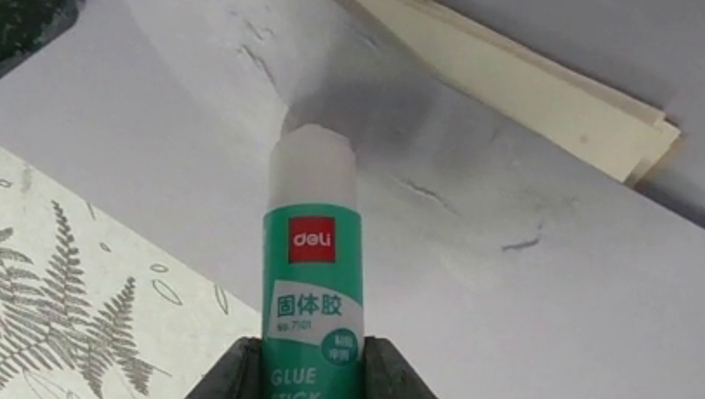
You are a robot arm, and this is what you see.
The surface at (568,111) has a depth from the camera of 143 mm.
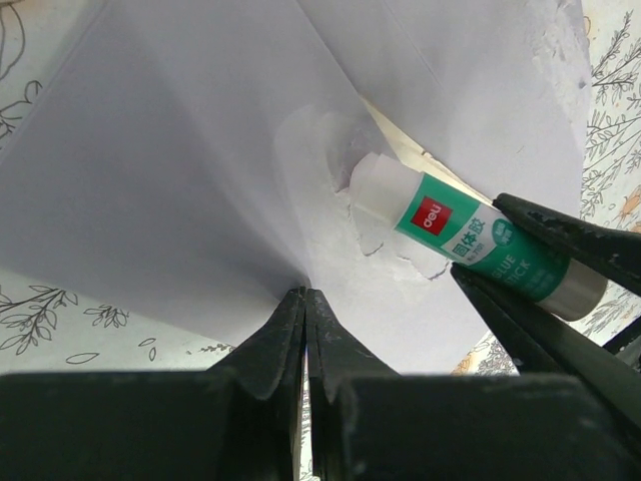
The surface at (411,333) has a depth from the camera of 199 mm.
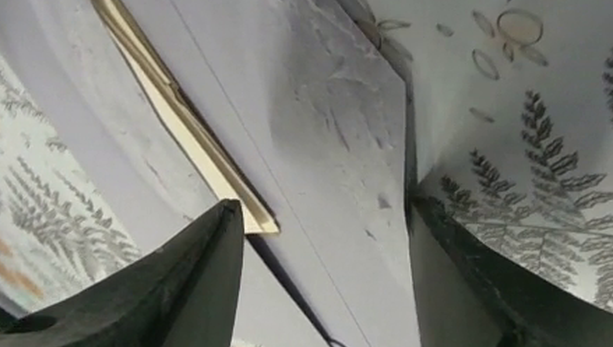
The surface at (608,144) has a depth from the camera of 109 mm.
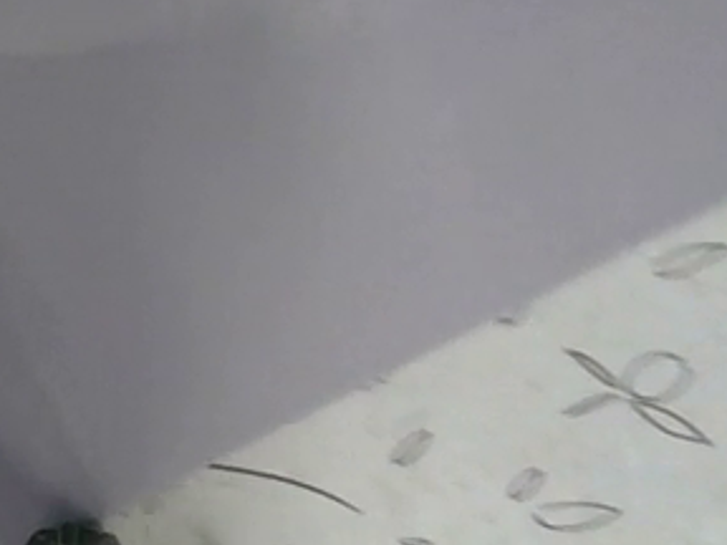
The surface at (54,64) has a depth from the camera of 119 mm.
